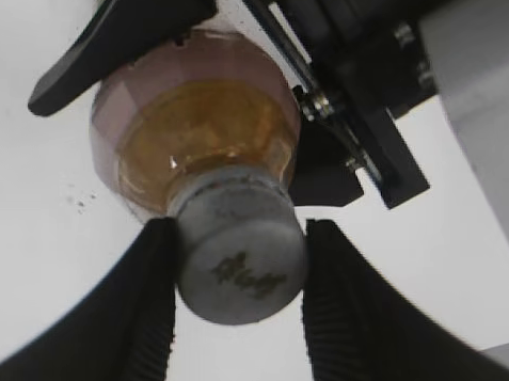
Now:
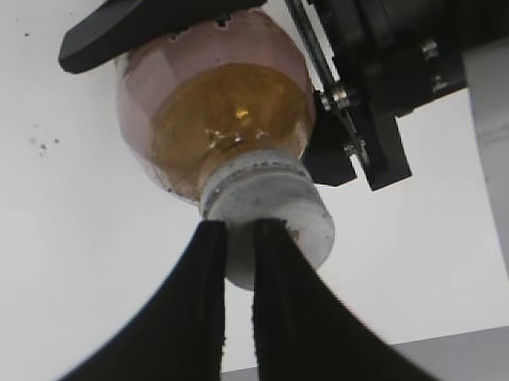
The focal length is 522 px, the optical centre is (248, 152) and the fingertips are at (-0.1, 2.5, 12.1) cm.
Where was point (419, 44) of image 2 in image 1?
[391, 29]
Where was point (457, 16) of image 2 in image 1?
out of view
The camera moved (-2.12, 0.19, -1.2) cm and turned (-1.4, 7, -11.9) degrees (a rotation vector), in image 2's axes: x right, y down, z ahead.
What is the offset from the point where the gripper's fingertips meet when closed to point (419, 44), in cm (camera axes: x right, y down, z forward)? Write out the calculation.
In image 1: (391, 29)
Lens distortion: small
Without the rotation = (391, 29) rotated by (1.4, -7, 11.9) degrees = (348, 44)
Disparity in x = 348 - 419 = -71 px
Pixels from centre = 348 - 248 = 100 px
Depth = (focal length × move right - pixels from centre × move ahead) / disparity = (522 × (-2.12) - 100 × (-1.2)) / (-71) = (-1106.64 - (-120)) / (-71) = -986.64 / (-71) = 13.9 cm
Right of the camera = (x - centre x) × depth / focal length = (419 - 248) × 13.9 / 522 = 4.6 cm
Down from the camera = (y - centre y) × depth / focal length = (44 - 152) × 13.9 / 522 = -2.9 cm
Offset = (right, down, depth) - fingertips = (4.6, -2.9, 13.9) - (-0.1, 2.5, 12.1) = (4.7, -5.4, 1.8) cm
Is that point where the fingertips would close? no
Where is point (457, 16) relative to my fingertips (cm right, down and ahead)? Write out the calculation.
In image 1: out of view, so can't triangulate
Depth by eye ≈ 14.0 cm
Right of the camera = (x - centre x) × depth / focal length = (457 - 248) × 14.0 / 522 = 5.6 cm
Down from the camera = (y - centre y) × depth / focal length = (16 - 152) × 14.0 / 522 = -3.6 cm
Offset = (right, down, depth) - fingertips = (5.6, -3.6, 14.0) - (-0.1, 2.5, 12.1) = (5.7, -6.1, 1.9) cm
Is that point where the fingertips would close? no
